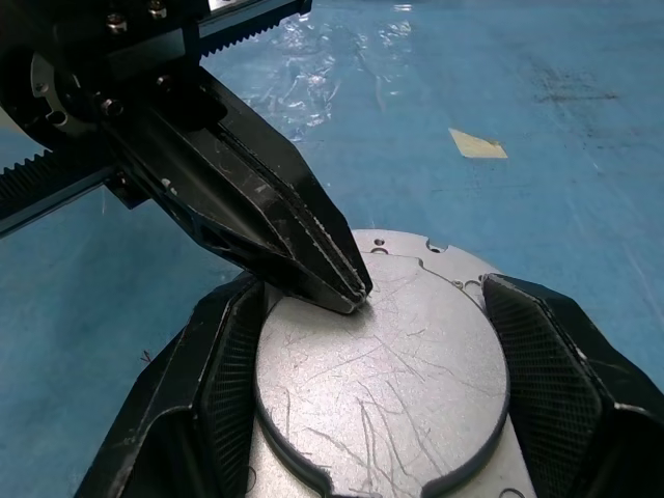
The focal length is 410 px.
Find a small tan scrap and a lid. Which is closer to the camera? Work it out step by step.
Small tan scrap: at (477, 143), depth ~ 22.8 cm
Lid: at (394, 385), depth ~ 7.7 cm
Depths: 7.7 < 22.8
Closer: lid
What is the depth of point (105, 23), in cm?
8.3
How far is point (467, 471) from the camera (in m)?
0.067
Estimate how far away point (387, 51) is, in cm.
30.3
